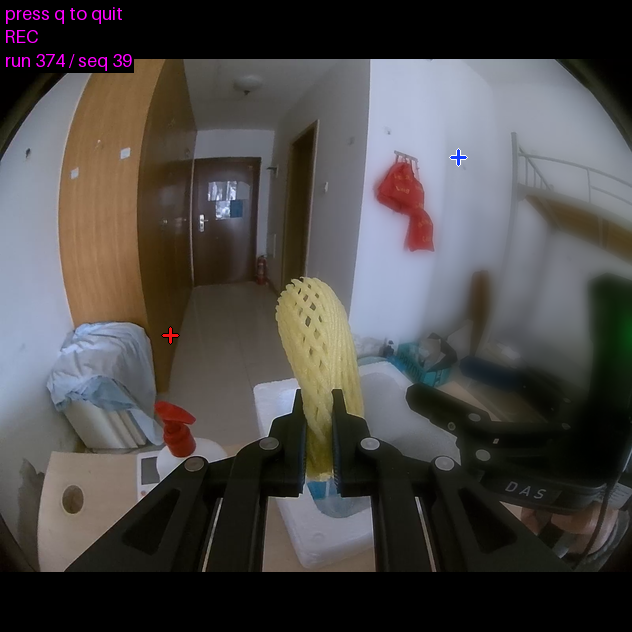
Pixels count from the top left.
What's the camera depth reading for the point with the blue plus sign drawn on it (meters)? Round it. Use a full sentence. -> The camera sees the point with the blue plus sign drawn on it at a depth of 1.3 meters.
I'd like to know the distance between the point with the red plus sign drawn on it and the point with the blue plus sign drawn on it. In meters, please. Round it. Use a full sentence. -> The distance from the point with the red plus sign drawn on it to the point with the blue plus sign drawn on it is 2.7 meters.
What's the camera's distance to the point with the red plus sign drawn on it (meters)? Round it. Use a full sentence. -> The depth of the point with the red plus sign drawn on it is 1.7 meters.
